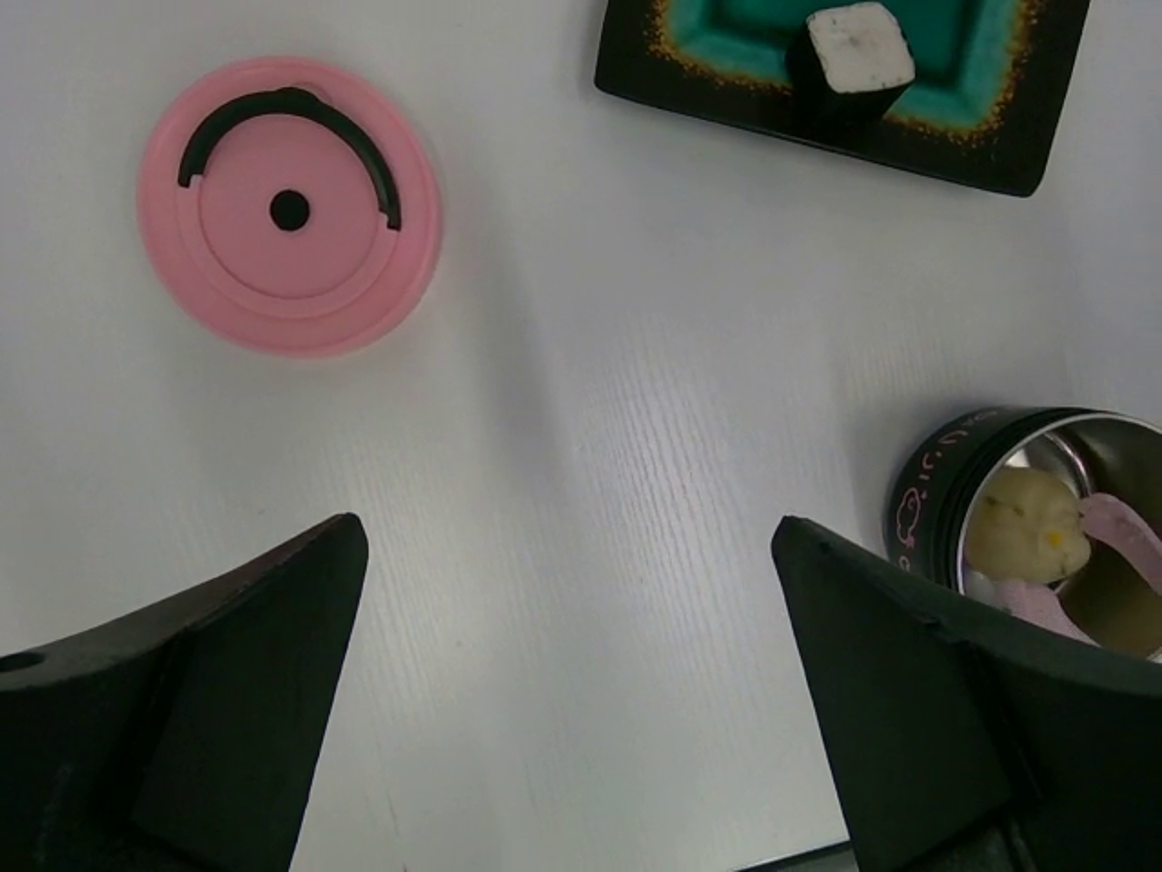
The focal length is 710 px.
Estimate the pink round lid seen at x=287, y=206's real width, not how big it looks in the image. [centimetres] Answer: 12 cm
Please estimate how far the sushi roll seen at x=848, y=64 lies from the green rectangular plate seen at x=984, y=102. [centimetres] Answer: 8 cm
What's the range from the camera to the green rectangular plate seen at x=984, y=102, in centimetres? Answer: 32 cm
